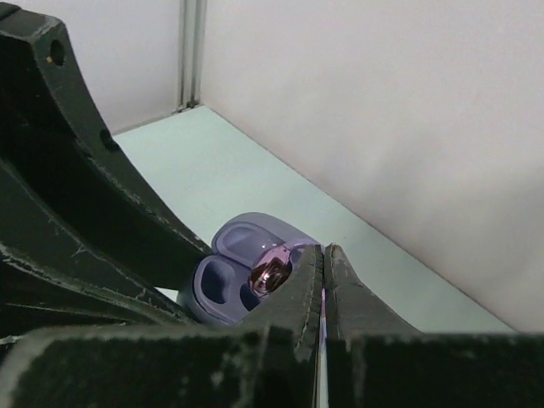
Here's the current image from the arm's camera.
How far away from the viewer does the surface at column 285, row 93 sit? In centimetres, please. 70.1 cm
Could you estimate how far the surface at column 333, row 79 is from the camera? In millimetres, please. 626 mm
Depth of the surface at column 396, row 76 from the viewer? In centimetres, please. 55.5 cm
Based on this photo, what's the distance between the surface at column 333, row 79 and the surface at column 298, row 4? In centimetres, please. 11.7 cm
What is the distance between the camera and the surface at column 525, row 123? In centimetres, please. 46.5 cm
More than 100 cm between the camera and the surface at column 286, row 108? Nope
